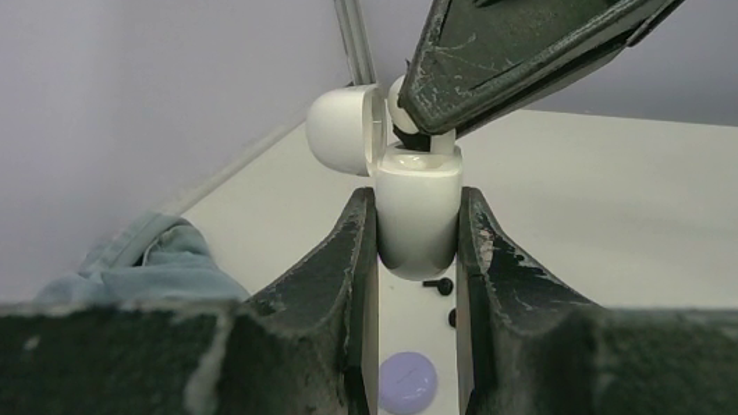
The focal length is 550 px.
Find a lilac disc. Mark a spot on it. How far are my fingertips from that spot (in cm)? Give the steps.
Where the fingertips would meet: pixel (420, 198), depth ≈ 14.9 cm
Lilac disc: pixel (407, 373), depth ≈ 41.7 cm
Forward = object depth − fingertip depth = 41.7 − 14.9 = 26.8 cm
Right of the fingertips ≈ -1.4 cm
Down from the fingertips ≈ 17.0 cm
Total distance = √(forward² + right² + down²) = √(26.8² + (-1.4)² + 17.0²) = 31.8 cm
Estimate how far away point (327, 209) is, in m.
0.665
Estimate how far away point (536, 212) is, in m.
0.598
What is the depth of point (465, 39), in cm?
13.5
